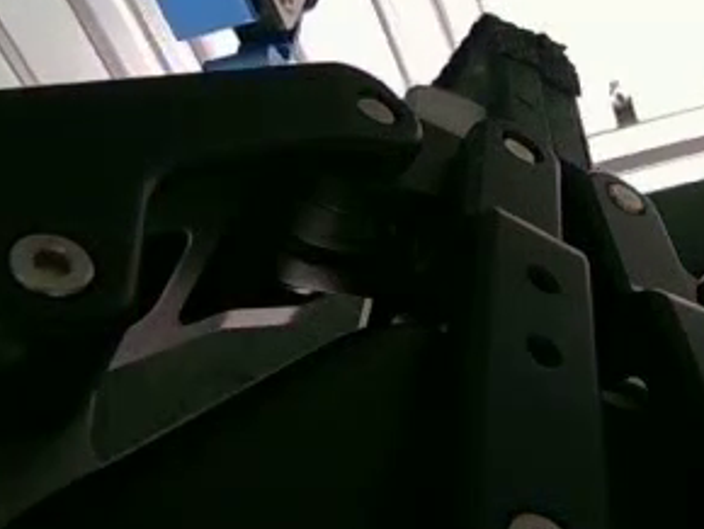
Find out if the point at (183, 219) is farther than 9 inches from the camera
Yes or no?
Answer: no
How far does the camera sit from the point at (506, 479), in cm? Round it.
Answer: ~7 centimetres
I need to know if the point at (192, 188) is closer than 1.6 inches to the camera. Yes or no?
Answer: no
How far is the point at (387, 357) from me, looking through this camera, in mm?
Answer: ~90 millimetres
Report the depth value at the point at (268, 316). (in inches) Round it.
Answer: ~4 inches
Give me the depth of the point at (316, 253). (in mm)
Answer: ~113 millimetres
